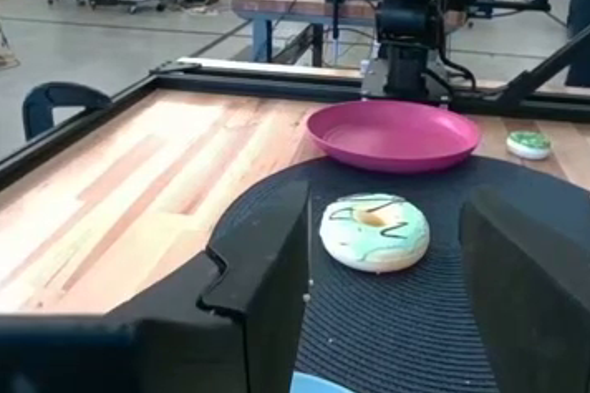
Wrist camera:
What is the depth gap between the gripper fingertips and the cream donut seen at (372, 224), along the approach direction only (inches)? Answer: 10.7 in
